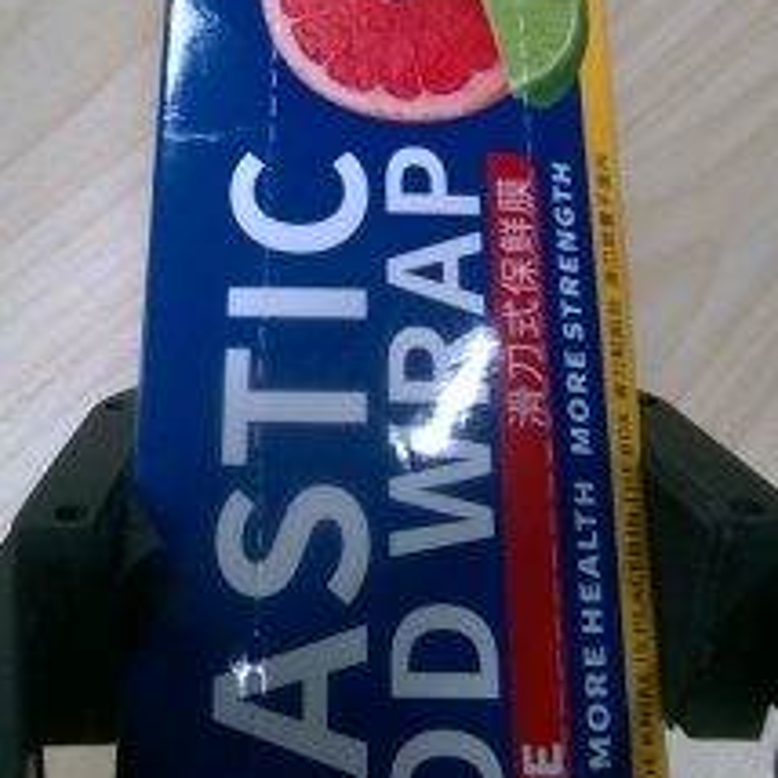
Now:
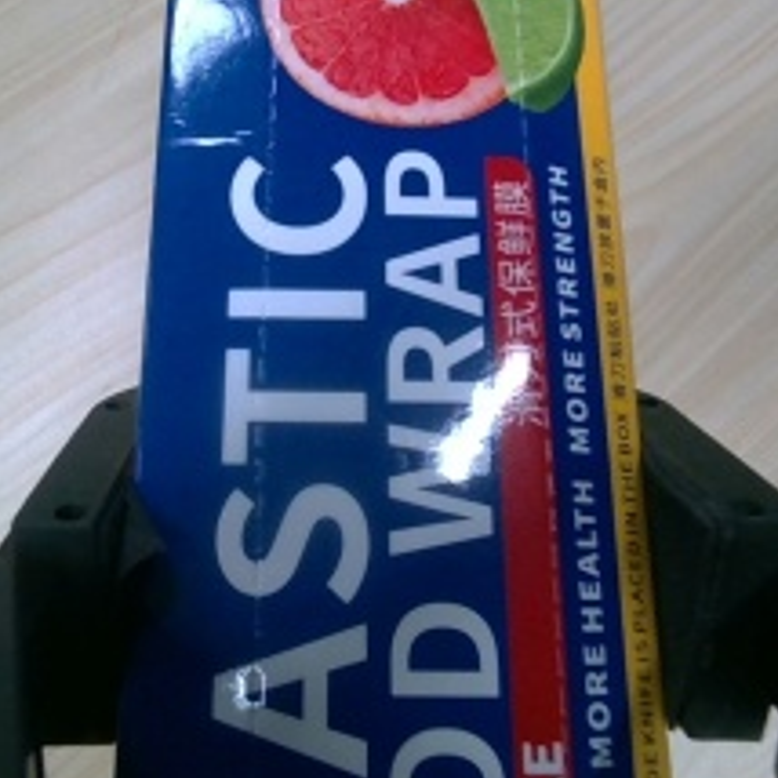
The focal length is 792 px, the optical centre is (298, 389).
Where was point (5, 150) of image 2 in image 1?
out of view
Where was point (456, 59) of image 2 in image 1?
moved
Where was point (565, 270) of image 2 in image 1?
moved
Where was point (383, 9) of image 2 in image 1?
moved
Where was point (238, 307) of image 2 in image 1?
moved
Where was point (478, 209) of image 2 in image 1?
moved
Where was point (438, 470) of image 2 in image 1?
moved
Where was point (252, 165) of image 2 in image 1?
moved
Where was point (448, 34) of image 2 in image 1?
moved
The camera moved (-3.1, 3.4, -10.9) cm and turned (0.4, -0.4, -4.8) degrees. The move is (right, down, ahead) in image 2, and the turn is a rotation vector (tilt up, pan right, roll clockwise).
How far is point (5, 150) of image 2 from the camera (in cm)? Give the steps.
Same point in image 1: out of view, so can't triangulate
Depth by eye ≈ 25.7 cm
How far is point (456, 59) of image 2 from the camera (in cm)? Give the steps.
Same point in image 1: it moved, so can't triangulate
Depth by eye ≈ 9.6 cm
